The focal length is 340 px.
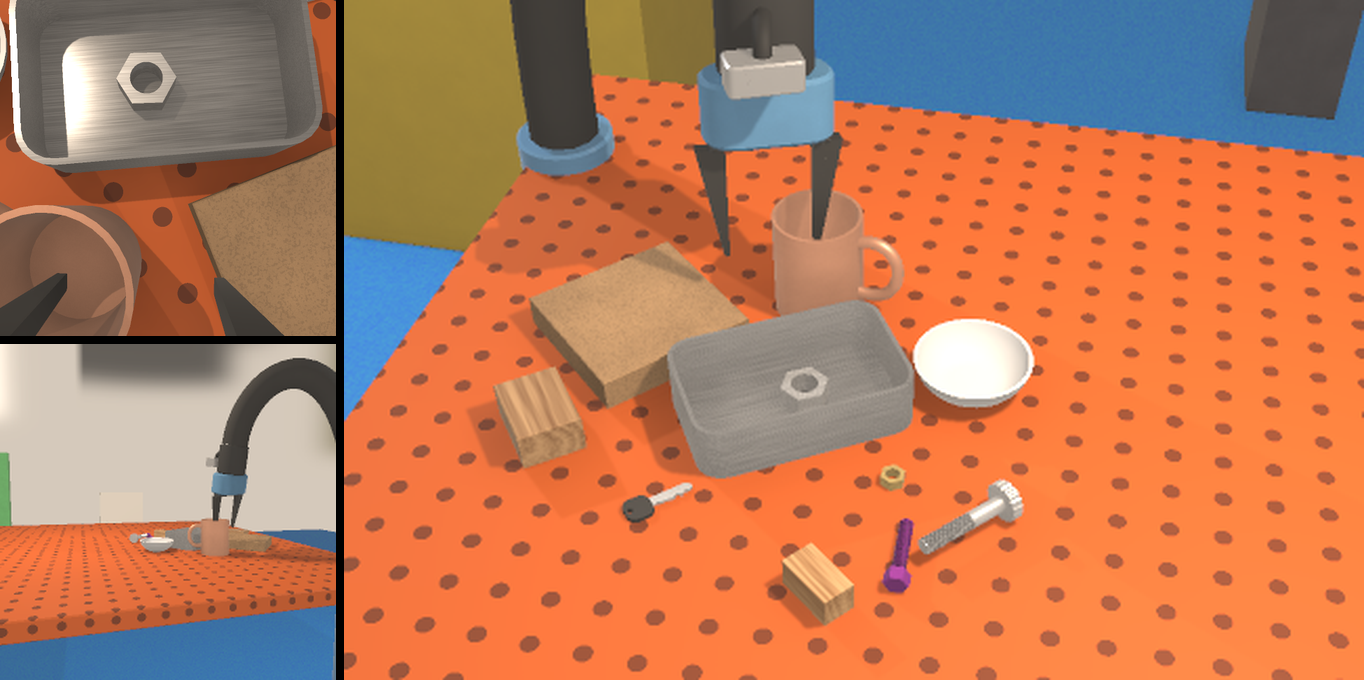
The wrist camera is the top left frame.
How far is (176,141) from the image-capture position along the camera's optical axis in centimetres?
22.5

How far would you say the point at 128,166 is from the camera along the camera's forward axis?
0.214 meters

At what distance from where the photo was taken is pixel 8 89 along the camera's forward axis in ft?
0.746

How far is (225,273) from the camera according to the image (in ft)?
0.636

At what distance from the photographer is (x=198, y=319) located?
0.710 ft

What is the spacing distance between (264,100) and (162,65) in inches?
2.87

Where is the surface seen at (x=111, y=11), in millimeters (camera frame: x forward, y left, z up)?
(227, 37, 104)

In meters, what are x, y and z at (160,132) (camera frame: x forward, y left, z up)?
(0.225, 0.005, 0.023)

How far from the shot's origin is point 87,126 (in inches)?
8.81

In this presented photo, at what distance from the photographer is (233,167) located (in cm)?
22.8

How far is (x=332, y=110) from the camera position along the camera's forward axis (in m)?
0.235

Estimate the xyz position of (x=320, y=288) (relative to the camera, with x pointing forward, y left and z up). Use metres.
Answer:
(0.195, -0.087, -0.068)

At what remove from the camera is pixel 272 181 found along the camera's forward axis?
0.201m

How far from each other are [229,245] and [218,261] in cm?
1.1
